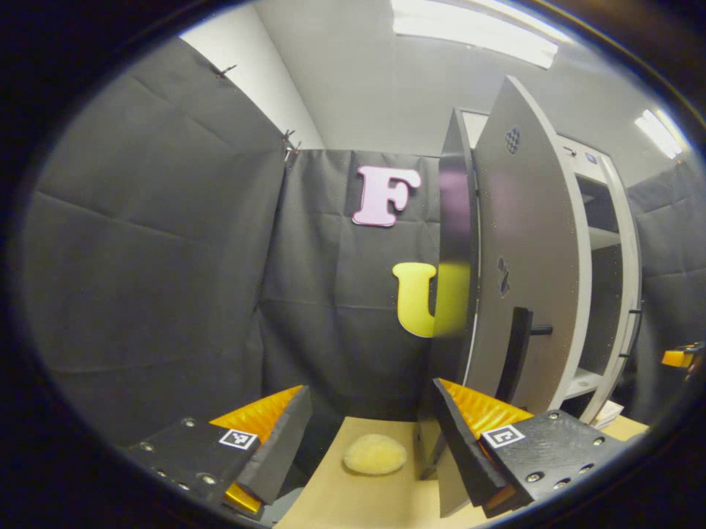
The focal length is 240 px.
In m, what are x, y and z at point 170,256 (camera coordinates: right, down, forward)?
(-0.495, -0.029, 0.495)

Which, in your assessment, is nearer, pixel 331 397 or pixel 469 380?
pixel 469 380

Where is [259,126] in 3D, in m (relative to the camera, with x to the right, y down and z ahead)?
(-0.422, -0.698, 0.821)

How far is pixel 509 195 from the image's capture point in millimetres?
278

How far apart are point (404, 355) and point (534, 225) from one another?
0.789m

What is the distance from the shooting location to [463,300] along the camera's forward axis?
1.344 ft

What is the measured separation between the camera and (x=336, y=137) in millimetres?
2465

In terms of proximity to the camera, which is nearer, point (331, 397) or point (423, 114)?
point (331, 397)

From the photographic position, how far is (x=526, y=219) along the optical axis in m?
0.234

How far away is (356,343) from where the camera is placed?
0.872 metres

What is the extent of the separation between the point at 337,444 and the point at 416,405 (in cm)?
38.7

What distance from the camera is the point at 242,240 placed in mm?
796

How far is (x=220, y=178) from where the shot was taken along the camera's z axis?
0.662 metres

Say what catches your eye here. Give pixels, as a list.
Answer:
- black handle [515, 353]

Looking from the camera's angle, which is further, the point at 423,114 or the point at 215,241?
the point at 423,114

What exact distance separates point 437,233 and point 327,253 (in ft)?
1.570

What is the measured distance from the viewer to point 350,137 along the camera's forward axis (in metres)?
2.467

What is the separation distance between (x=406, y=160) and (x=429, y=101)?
140.4 cm
